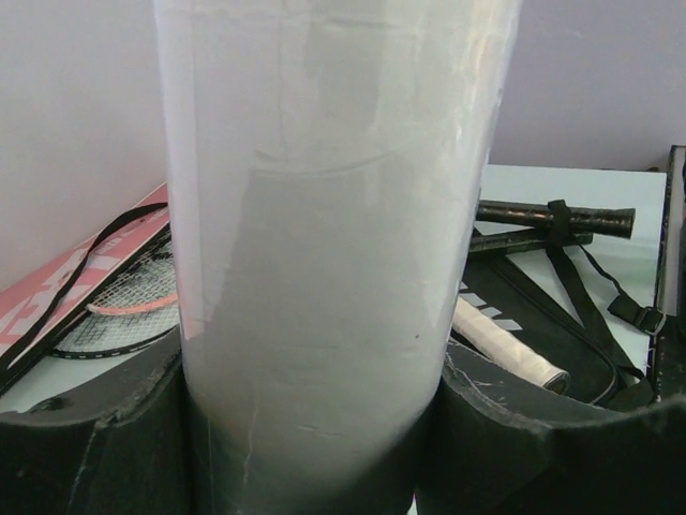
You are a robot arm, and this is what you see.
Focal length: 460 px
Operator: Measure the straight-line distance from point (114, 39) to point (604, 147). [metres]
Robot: approx. 0.771 metres
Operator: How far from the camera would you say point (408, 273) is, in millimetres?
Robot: approx. 72 millimetres
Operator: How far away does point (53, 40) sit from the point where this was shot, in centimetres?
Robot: approx. 62.2 centimetres
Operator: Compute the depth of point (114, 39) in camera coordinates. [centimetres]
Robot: approx. 69.6 centimetres
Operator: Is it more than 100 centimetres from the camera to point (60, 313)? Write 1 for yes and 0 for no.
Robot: 0
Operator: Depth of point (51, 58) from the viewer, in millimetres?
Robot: approx. 624 millimetres
